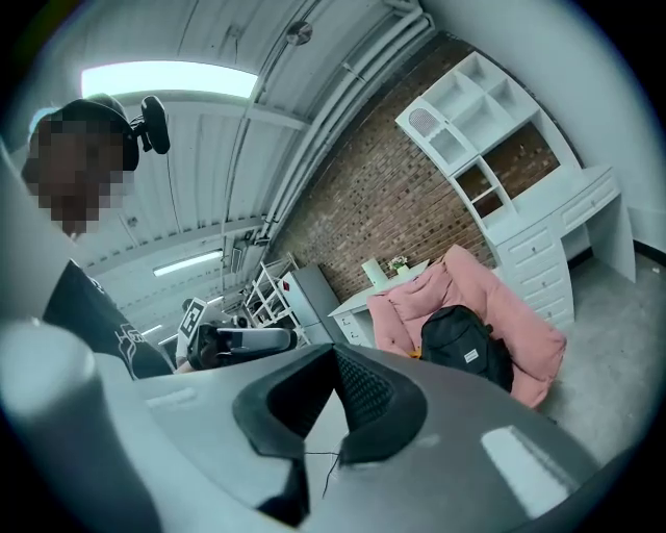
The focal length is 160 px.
(1) Of point 262,293 and point 244,282, is the latter farther from the camera? Reply YES or NO.
Solution: YES
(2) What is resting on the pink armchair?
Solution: A black backpack is resting on the pink armchair.
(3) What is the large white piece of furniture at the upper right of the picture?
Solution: It is a white desk with drawers and a shelved hutch on top.
(4) What's the camera depth reading for point 330,162?
Solution: 1.86 m
(5) Give the depth of the black fabric backpack at pixel 466,343 relative to the camera.
Solution: 0.44 m
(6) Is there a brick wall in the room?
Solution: Yes, there is a brown brick wall in the background.
